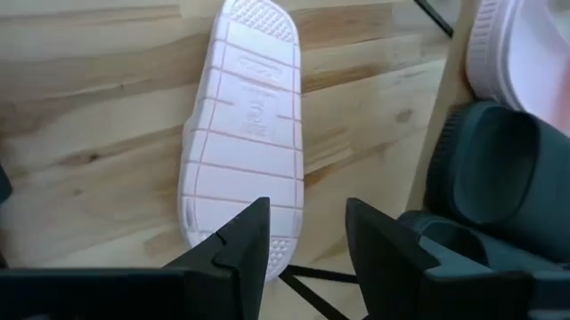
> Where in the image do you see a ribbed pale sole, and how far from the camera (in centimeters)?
(245, 124), 23.2 centimeters
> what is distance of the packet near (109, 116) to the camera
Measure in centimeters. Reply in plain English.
I can't spot any packet.
